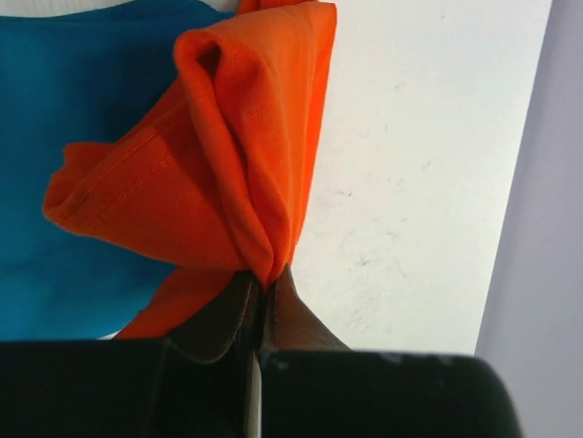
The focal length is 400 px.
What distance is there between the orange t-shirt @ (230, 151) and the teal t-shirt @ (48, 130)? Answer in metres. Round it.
0.15 m
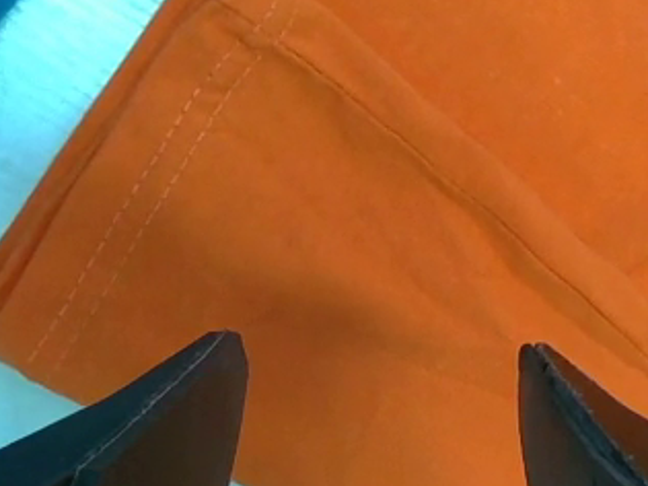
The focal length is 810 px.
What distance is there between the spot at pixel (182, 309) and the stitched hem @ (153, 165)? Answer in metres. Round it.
0.03 m
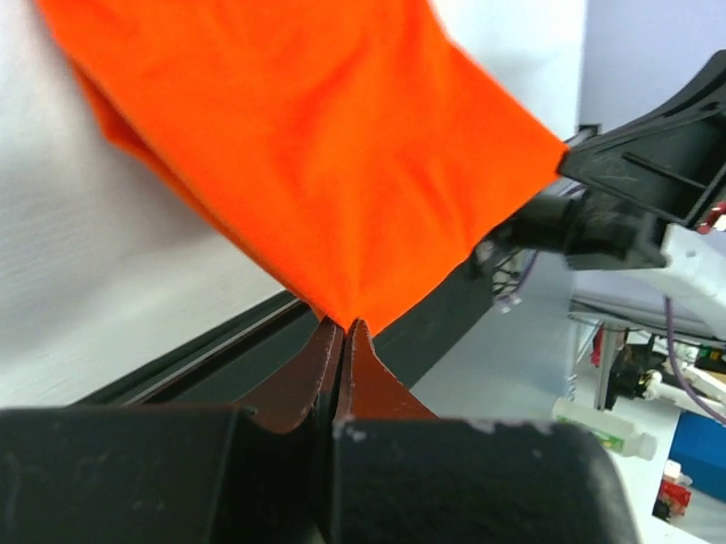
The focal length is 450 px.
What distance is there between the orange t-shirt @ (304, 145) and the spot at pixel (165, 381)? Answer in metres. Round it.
0.13 m
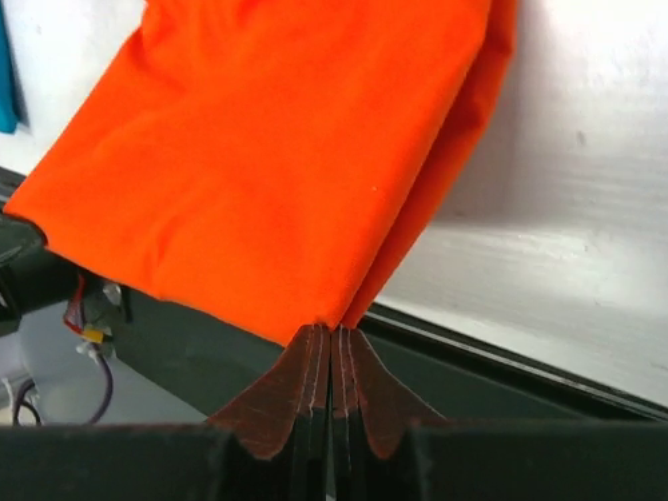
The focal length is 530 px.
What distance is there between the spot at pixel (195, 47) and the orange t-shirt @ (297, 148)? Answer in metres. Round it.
0.10 m
